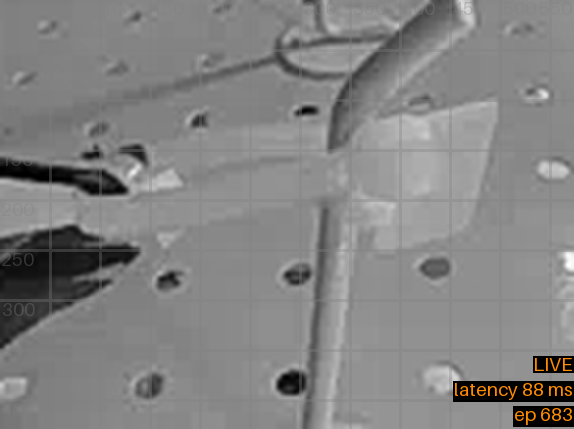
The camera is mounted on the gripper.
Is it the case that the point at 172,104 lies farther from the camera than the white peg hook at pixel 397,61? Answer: yes
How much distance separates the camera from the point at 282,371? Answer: Approximately 7 inches.
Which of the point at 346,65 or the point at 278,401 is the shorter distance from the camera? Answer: The point at 278,401 is closest.
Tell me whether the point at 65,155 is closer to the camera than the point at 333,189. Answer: no
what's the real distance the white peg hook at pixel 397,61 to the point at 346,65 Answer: I'd say 7 inches.
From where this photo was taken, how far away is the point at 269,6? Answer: It's roughly 11 inches from the lens.
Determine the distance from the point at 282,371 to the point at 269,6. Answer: I get 6 inches.
